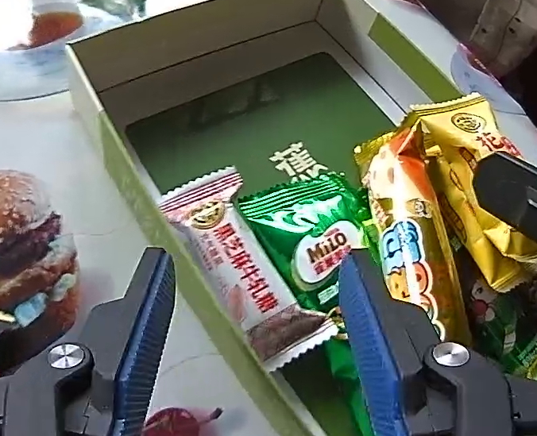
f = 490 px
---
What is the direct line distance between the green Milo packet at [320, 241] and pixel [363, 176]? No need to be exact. Approx. 45 millimeters
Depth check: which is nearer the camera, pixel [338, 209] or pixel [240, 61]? Pixel [338, 209]
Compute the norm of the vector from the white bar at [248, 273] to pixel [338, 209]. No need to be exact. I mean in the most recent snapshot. Approx. 51 millimeters
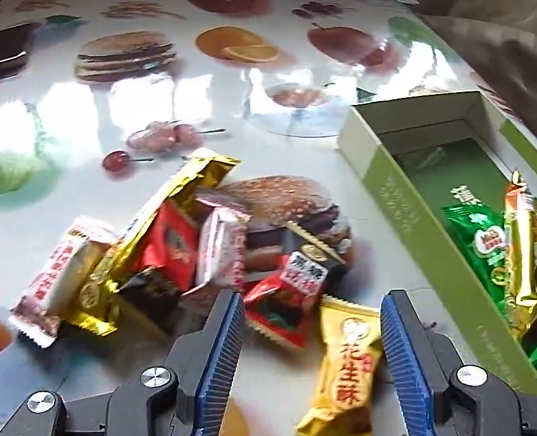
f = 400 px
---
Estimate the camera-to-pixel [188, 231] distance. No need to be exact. Approx. 208 millimeters
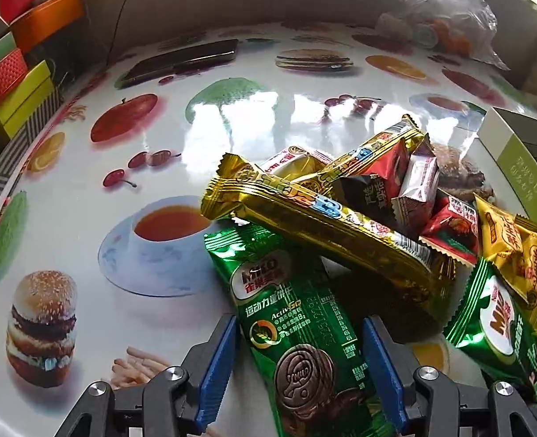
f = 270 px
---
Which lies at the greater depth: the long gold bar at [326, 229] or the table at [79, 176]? The table
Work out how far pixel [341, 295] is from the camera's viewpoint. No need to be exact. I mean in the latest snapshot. Approx. 126 millimeters
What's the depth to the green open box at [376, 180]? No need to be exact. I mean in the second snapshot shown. Approx. 247 millimeters
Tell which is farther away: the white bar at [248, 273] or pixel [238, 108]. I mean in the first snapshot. Pixel [238, 108]
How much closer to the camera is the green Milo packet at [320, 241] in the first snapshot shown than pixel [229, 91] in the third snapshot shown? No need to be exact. 68 millimeters
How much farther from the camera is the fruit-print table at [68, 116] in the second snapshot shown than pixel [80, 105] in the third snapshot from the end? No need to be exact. 75 millimeters
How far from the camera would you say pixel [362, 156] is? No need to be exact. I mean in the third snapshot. Approx. 142 millimeters
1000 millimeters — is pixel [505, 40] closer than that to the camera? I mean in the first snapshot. Yes
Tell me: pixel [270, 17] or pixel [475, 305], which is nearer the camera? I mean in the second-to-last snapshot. Pixel [475, 305]
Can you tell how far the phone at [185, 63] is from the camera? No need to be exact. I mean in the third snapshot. Approx. 304 millimeters
